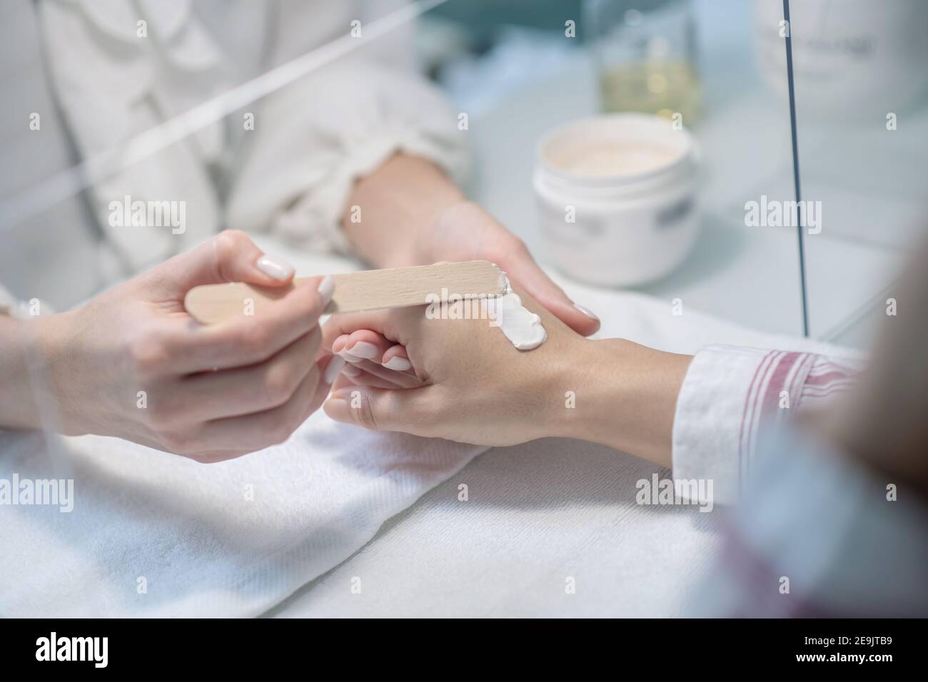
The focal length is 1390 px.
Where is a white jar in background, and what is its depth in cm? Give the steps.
Location: (617, 197)
Edge pixels: (617, 286), (619, 113)
Apparent size = √((619 - 617)² + (286 - 113)²) = 173 px
Actual size ≈ 9.6 cm
Depth = focal length · actual size / apparent size = 1390 · 9.6 / 173 = 77.1 cm
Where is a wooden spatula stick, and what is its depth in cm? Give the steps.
Location: (356, 292)
Edge pixels: (186, 305), (504, 277)
Apparent size = √((504 - 186)² + (305 - 277)²) = 319 px
Actual size ≈ 13.9 cm
Depth = focal length · actual size / apparent size = 1390 · 13.9 / 319 = 60.6 cm
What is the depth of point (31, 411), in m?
0.654
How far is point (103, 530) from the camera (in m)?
0.634
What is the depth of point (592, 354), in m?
0.650
